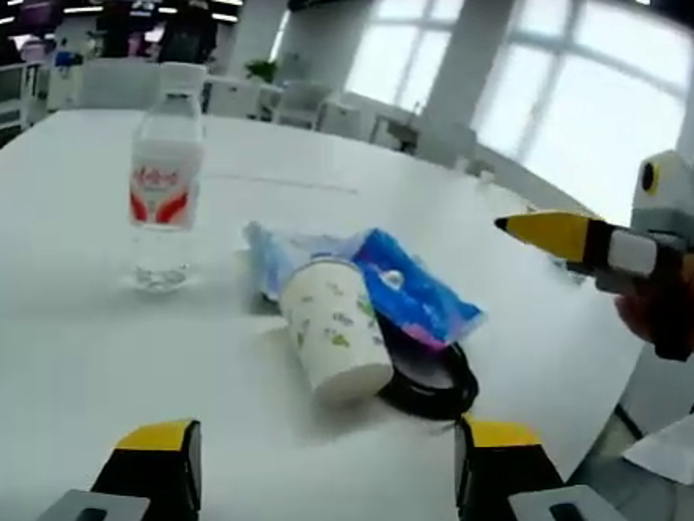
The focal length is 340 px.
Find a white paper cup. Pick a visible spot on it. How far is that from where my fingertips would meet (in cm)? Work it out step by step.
Where the fingertips would meet: at (310, 409), depth: about 12.4 cm
White paper cup: at (324, 302), depth: about 21.0 cm
Forward = object depth - fingertip depth = 21.0 - 12.4 = 8.6 cm
Right of the fingertips: about 0.7 cm
Down from the fingertips: about -3.6 cm
Distance = sqrt(forward^2 + right^2 + down^2) = sqrt(8.6^2 + 0.7^2 + (-3.6)^2) = 9.3 cm
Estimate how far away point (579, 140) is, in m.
1.663
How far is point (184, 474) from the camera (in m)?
0.072
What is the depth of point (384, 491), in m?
0.170
